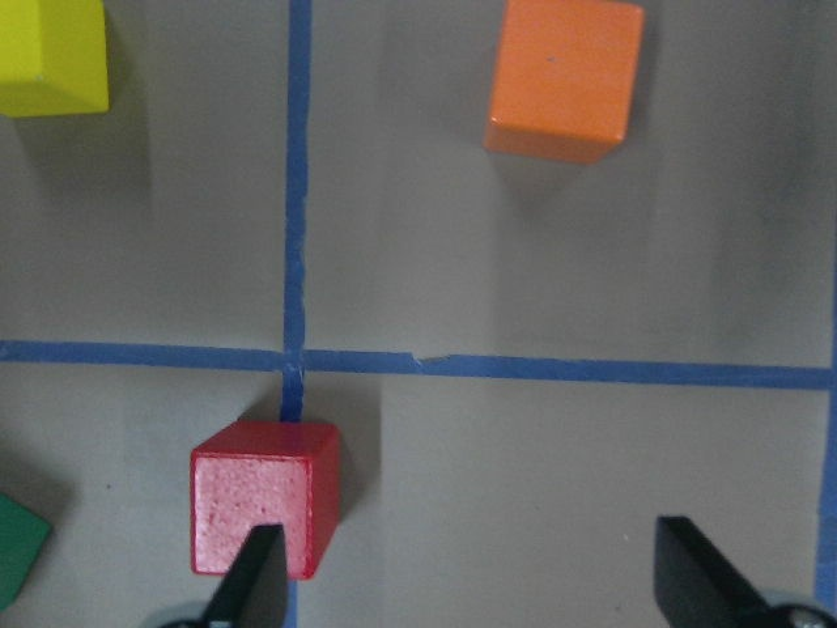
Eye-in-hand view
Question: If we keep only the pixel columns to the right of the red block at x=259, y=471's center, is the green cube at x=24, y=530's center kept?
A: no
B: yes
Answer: A

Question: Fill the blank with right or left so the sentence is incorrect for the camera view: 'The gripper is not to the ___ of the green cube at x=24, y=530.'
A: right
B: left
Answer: A

